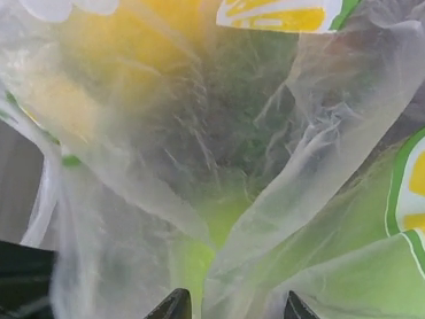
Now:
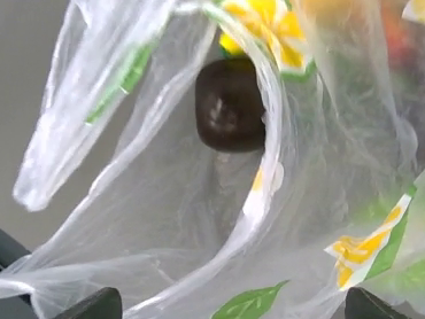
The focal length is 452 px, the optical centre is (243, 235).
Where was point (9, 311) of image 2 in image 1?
out of view
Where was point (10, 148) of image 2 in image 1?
out of view
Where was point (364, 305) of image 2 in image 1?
on the gripper
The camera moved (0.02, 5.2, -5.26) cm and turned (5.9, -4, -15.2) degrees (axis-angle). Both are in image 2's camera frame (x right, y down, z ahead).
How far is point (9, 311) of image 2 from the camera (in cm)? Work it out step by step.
Match in image 1: out of view, so can't triangulate
Depth ≈ 40.3 cm
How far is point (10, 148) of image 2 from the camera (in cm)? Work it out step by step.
Match in image 1: out of view, so can't triangulate
Depth ≈ 39.4 cm
